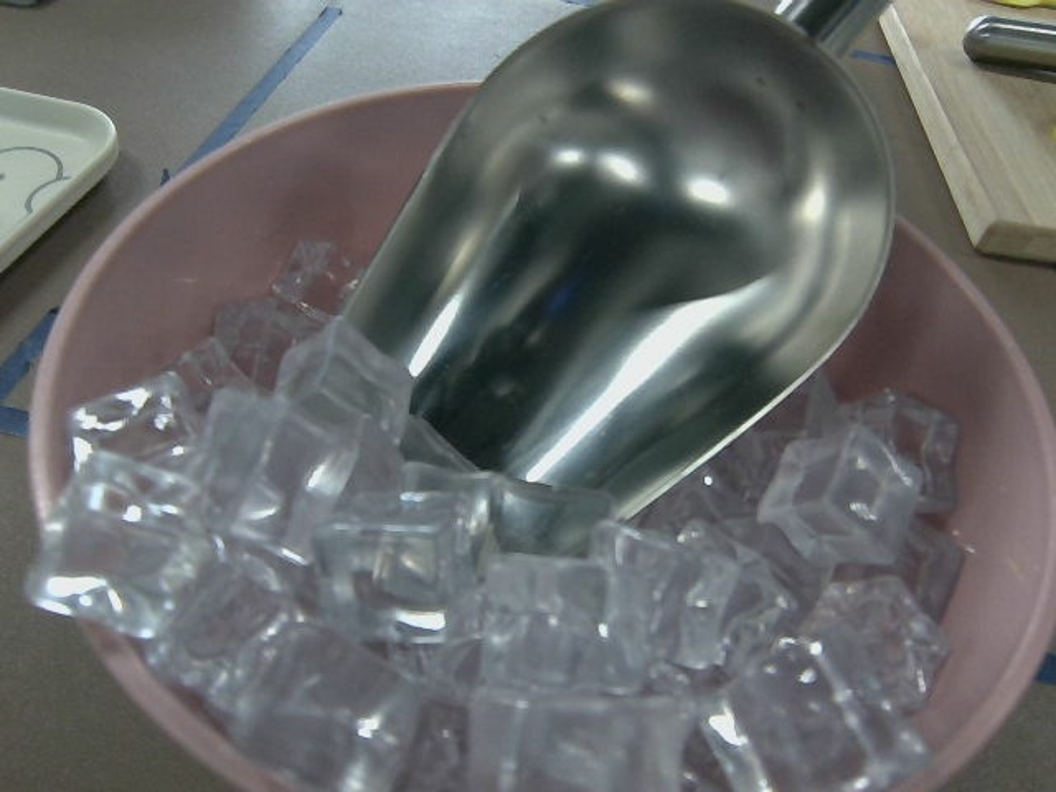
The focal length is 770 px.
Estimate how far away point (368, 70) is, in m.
0.414
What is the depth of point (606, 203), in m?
0.150
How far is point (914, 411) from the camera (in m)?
0.192
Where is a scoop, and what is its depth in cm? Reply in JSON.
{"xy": [639, 240], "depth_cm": 15.1}
